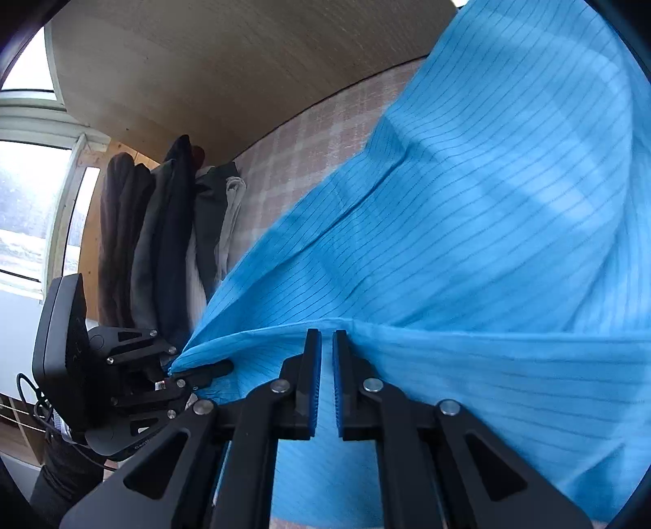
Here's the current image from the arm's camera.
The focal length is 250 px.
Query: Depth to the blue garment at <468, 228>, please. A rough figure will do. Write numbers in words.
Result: Nine centimetres
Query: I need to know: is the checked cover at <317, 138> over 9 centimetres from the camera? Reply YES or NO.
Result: YES
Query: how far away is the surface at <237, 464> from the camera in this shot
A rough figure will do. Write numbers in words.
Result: Four centimetres
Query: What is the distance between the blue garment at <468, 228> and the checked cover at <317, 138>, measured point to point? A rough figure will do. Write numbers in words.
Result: Fifteen centimetres
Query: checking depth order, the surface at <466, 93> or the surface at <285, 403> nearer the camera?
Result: The surface at <285, 403>
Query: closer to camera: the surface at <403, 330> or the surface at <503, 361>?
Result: The surface at <503, 361>
